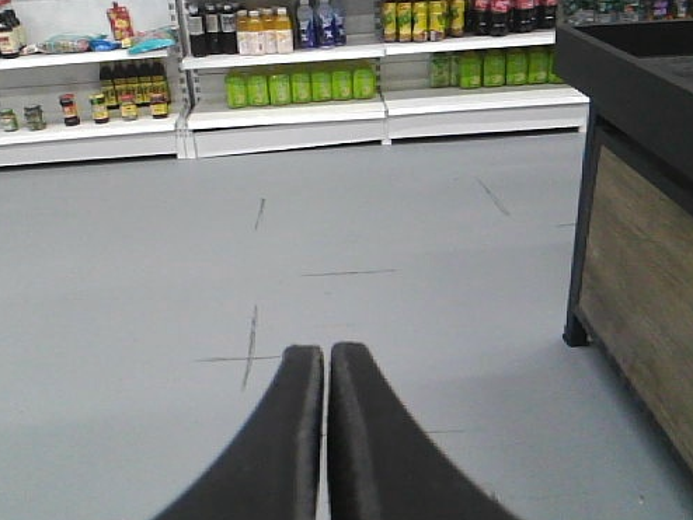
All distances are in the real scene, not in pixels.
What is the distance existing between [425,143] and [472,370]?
1.69 meters

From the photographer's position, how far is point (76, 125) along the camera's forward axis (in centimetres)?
313.9

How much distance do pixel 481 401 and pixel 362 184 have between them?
1.35 meters

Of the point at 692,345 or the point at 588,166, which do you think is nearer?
the point at 692,345

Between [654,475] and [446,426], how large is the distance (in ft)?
1.29

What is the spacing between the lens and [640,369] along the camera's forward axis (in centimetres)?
136.1

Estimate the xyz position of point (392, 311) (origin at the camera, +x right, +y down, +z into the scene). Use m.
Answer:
(0.121, 0.140, 1.892)

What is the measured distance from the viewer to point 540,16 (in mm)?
3134

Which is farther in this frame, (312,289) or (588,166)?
(312,289)

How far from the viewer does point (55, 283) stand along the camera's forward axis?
6.934 ft

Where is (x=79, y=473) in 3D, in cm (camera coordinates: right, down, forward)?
(-53.8, 42.8, 141.3)

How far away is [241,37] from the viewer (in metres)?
2.98

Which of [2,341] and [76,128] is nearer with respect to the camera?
[2,341]

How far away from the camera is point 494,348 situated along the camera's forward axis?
5.679 ft

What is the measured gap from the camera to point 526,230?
2304 millimetres

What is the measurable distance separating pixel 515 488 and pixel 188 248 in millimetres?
1350

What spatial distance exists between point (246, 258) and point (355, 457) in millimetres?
2153

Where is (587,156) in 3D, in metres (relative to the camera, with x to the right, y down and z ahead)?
(0.523, -0.227, 1.532)

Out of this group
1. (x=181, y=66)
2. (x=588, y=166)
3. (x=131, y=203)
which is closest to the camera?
(x=588, y=166)

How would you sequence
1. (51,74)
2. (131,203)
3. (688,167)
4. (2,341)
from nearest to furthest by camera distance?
(688,167) → (2,341) → (131,203) → (51,74)

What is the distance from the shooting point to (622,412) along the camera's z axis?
1.51 m

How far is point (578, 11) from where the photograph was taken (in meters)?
3.23

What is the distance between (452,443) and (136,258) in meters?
1.26
